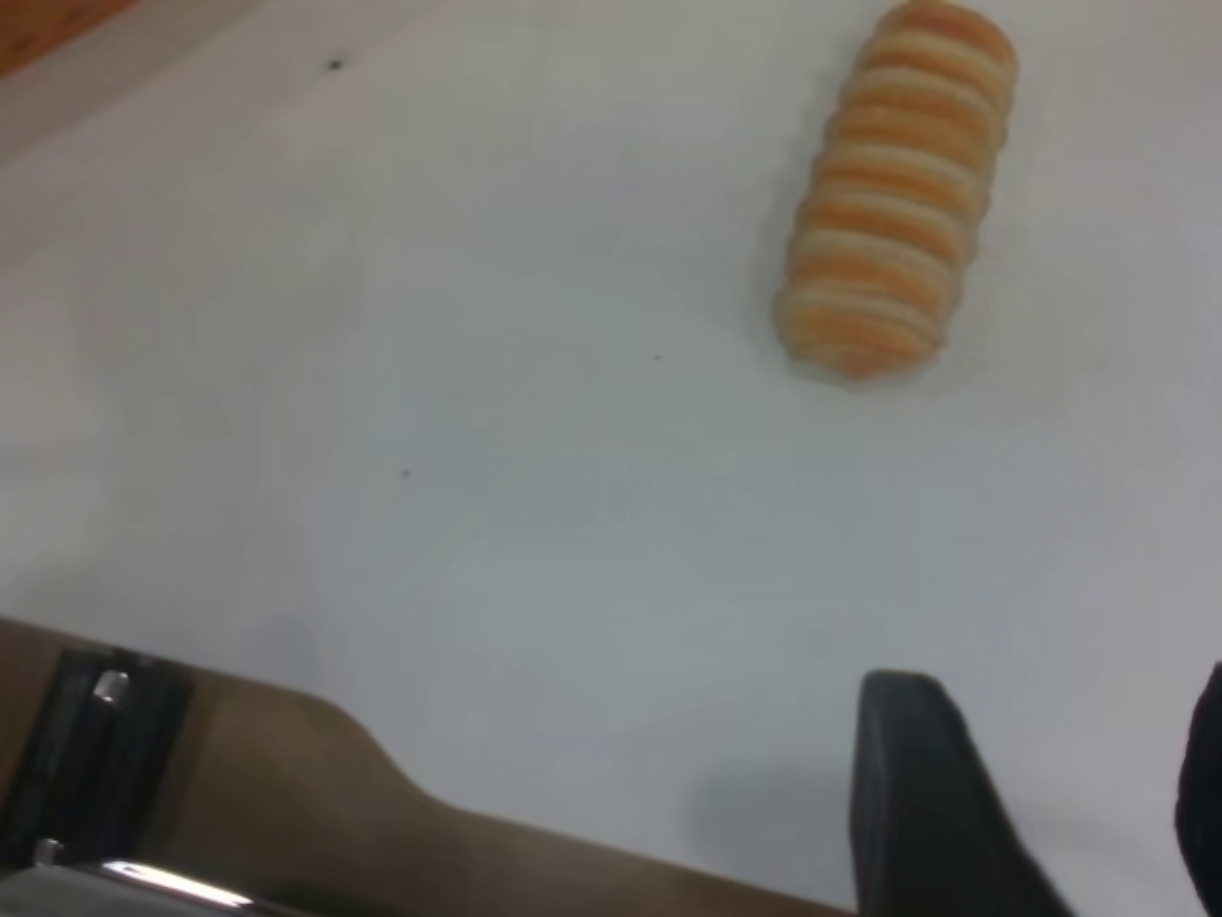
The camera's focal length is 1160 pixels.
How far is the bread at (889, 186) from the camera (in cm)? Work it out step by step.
Physical span ≈ 6.4 cm
Edge pixels: (813, 160), (983, 219)
Span in the image = √((983 - 813)² + (219 - 160)²) = 180 px
Depth = focal length × physical span / span in the image = 1160 × 6.4 / 180 = 41.2 cm
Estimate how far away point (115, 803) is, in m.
1.147
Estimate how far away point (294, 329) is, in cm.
43.9
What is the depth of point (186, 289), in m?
0.444
